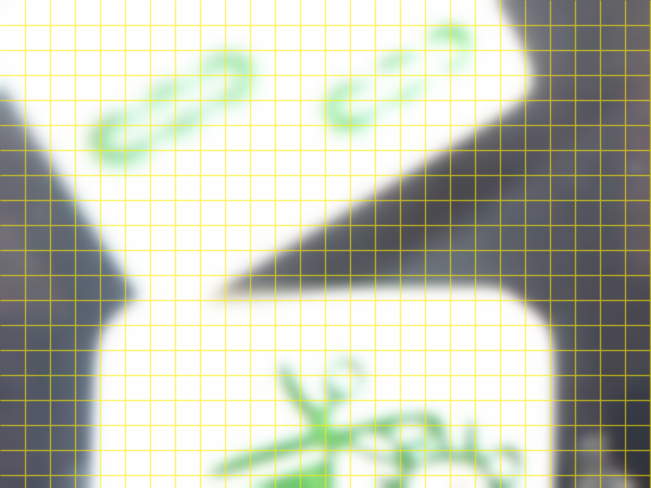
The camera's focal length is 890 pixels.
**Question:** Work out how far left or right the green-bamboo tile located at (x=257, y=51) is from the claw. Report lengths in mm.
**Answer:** left: 7 mm

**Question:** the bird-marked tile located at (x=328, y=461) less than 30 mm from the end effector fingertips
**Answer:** yes

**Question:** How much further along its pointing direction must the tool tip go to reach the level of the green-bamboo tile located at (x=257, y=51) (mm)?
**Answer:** roughly 12 mm

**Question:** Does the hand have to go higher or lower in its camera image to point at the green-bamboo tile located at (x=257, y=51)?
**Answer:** up

